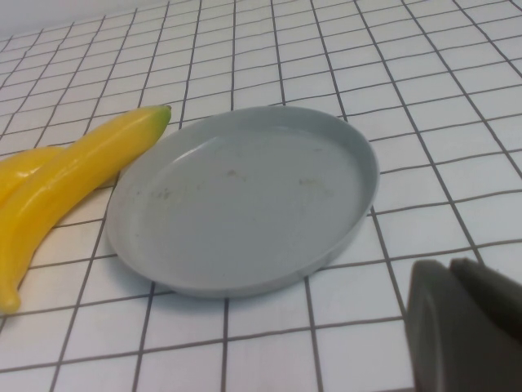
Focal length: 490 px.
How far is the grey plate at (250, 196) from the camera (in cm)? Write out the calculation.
Actual size ≈ 17.9 cm
Edges: (108, 236), (378, 169)
Size in the image = sqrt((378 - 108)^2 + (236 - 169)^2) = 278 px
Depth = focal length * actual size / size in the image = 490 * 17.9 / 278 = 31.6 cm
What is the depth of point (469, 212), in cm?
29.7
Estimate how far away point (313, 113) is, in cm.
38.3
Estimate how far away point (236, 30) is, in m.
0.575
